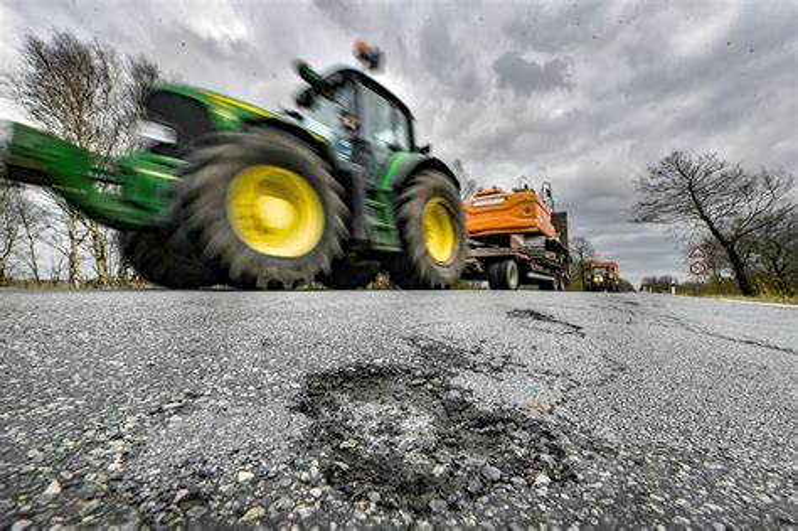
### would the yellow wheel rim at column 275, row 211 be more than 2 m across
No.

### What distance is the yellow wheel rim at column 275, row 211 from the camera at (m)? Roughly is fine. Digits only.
3.55

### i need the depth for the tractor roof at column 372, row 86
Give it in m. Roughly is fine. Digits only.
4.78

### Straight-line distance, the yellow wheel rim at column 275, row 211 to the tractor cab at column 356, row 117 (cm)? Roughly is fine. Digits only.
160

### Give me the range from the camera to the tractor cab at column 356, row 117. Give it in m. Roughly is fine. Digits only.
4.56

